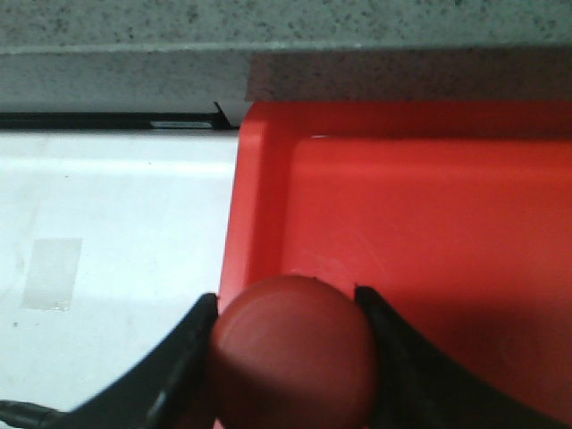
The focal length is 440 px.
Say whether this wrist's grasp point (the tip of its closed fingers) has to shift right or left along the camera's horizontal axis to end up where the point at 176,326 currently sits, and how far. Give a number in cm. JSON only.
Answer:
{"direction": "left", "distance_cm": 2.6}

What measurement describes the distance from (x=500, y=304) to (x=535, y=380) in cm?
3.5

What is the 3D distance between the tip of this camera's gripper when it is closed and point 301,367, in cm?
3.2

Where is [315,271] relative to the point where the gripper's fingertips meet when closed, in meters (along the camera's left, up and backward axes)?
(-0.014, -0.003, -0.115)

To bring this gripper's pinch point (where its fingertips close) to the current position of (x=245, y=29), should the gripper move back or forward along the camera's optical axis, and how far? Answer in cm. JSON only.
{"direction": "forward", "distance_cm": 5.5}

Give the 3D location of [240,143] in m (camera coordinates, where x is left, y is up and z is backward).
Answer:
(0.022, 0.032, -0.232)

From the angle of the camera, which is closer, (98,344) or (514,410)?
(514,410)

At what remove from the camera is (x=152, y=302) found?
9.55 inches

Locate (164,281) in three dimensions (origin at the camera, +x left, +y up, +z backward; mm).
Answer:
(66, -43, -246)

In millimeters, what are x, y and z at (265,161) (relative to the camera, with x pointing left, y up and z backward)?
(9, 22, -229)

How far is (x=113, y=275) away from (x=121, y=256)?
1.2 centimetres

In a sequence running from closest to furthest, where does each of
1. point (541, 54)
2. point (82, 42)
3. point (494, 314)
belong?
point (541, 54)
point (82, 42)
point (494, 314)

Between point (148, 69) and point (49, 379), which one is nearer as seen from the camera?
point (148, 69)

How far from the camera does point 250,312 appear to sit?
0.091m

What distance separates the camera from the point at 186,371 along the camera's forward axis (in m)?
0.078

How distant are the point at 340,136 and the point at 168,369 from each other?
19.1 centimetres

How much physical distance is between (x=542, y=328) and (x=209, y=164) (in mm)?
192

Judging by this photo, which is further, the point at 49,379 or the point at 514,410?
the point at 49,379

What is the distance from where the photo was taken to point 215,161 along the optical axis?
0.264 m

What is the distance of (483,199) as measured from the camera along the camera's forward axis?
22.8 cm

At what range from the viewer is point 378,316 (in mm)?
95

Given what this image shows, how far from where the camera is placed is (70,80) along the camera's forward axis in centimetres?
20.9

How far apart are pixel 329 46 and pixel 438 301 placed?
0.132m

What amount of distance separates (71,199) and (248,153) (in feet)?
0.404

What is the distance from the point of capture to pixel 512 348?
0.671 feet

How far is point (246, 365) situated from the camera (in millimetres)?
86

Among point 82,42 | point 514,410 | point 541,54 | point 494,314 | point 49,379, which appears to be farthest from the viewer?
point 49,379
